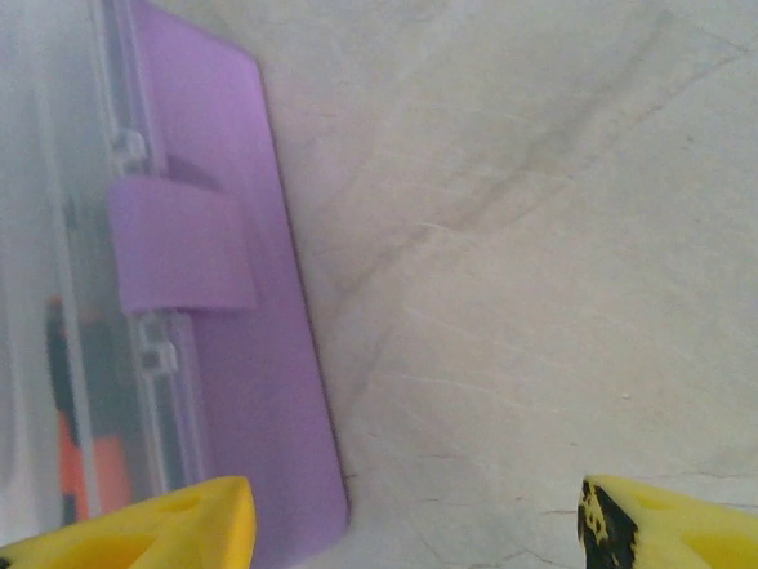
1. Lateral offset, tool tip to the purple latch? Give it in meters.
left by 0.083
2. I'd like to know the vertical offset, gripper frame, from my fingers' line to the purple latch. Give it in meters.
up by 0.013
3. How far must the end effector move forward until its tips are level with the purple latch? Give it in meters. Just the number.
0.106
